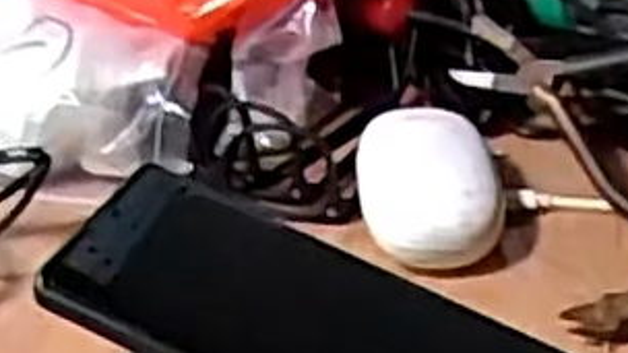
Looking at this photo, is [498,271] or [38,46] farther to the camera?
[38,46]

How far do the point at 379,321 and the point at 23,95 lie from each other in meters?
0.23

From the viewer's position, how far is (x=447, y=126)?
1.882 ft

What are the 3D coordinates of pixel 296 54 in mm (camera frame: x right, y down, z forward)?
(-8, -56, 632)

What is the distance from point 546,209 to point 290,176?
4.33 inches

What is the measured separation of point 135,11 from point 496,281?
0.23 metres

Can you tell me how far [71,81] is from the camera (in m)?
0.59

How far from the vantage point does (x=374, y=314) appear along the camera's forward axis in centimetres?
44.2

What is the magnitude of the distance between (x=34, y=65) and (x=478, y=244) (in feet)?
0.72

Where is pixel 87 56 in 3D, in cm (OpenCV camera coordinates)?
(-10.0, -5.3, 60.4)

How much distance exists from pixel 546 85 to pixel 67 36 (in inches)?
8.36

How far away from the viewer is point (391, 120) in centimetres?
57.9

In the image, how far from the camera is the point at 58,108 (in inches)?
23.24

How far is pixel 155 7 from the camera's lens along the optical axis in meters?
0.64

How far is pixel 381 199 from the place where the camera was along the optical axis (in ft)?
1.78

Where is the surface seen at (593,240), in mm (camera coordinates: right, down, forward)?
(113, 26, 556)

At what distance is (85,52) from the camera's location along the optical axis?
0.60m

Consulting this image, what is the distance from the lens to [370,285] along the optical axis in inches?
17.58

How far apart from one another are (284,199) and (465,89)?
0.317ft
